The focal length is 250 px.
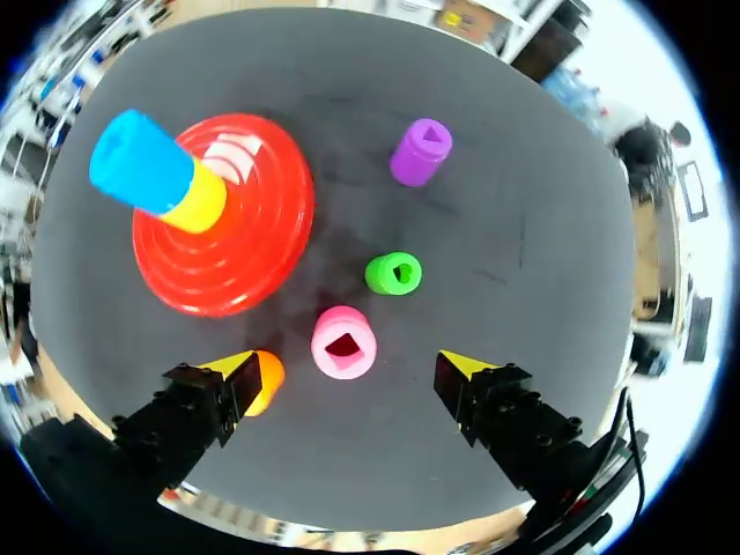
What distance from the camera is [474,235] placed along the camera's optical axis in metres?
0.19

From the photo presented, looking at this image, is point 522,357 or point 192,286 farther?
point 522,357

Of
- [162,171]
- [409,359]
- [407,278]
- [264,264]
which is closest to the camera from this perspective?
[162,171]

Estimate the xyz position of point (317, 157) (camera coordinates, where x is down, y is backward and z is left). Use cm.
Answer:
(-9.3, -18.6, 3.2)

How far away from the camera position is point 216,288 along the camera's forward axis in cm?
15.5

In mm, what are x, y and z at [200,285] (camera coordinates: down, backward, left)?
(11, -154, 114)

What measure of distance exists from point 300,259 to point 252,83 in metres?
0.20

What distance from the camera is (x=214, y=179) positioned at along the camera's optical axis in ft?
0.46

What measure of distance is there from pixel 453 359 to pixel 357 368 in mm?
56

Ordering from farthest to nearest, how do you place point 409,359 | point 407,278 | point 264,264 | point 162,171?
point 409,359, point 264,264, point 407,278, point 162,171

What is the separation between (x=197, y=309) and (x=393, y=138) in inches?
8.43

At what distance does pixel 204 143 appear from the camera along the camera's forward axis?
157 millimetres

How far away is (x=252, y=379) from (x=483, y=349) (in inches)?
7.36

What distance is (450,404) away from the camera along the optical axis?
8.4cm

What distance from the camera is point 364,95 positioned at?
0.19 m

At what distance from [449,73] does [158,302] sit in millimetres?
391

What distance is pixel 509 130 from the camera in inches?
7.97

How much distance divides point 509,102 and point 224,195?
33.0 cm

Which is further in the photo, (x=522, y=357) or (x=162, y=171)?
(x=522, y=357)

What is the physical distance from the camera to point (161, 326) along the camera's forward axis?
170 millimetres

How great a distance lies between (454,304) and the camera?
18.9 centimetres

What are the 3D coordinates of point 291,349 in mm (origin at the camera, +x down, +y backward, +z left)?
(62, -179, 50)

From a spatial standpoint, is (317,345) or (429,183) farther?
(429,183)
